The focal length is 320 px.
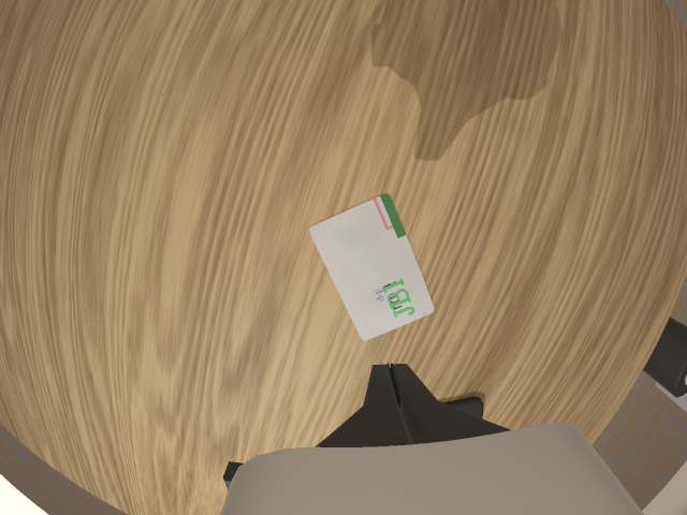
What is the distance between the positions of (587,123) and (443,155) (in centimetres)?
12.6

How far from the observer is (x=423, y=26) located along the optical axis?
0.533ft

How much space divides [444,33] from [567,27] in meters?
0.110

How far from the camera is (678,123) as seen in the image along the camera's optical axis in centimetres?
16.6

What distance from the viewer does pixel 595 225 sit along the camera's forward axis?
0.635 feet

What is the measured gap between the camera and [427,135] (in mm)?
181

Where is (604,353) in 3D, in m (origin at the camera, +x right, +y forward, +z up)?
(0.249, 0.223, -0.091)

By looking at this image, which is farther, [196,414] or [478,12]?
[196,414]

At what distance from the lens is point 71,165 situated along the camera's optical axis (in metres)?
0.182

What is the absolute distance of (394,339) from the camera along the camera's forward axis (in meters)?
0.215

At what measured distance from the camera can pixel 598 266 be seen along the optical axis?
0.662 feet

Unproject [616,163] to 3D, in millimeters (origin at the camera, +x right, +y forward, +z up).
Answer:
(217, 181, 75)

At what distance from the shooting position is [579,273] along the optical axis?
0.666ft

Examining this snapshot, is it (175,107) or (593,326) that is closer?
(175,107)

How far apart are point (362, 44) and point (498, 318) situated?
0.681 feet

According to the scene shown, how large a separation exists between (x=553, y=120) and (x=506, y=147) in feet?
0.155

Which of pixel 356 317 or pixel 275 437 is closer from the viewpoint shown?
pixel 356 317
